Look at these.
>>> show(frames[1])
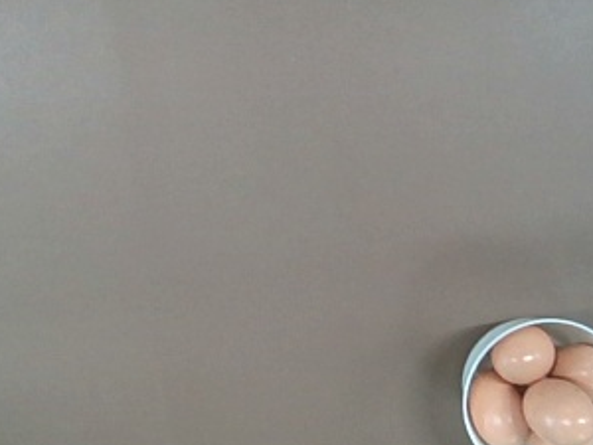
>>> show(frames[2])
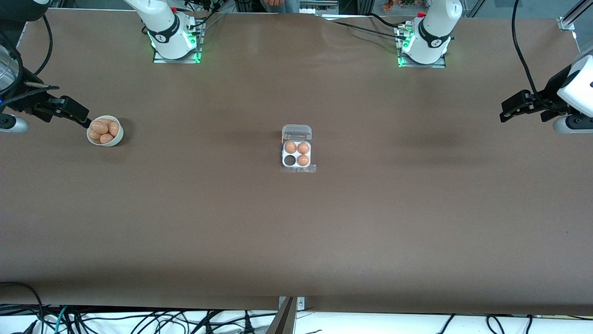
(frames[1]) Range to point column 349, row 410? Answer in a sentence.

I'd say 58.9 cm.

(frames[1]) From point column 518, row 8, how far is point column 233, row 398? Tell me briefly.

Straight line: 35.5 cm.

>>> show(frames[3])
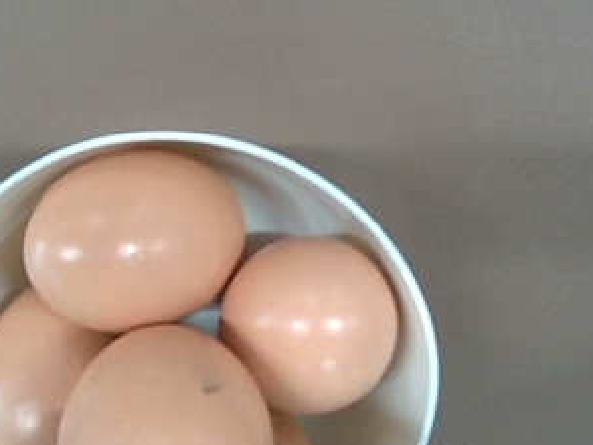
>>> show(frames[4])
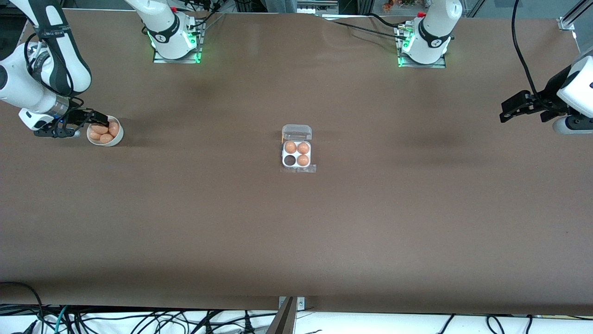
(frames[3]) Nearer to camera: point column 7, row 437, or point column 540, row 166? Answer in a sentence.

Point column 7, row 437 is closer to the camera.

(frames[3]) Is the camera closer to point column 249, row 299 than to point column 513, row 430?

Yes

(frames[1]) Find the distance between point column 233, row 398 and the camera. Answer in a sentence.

It's 58.3 cm away.

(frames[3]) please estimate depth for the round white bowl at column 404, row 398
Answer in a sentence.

It's about 19.6 cm away.

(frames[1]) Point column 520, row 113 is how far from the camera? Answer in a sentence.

It's roughly 56.3 cm from the lens.

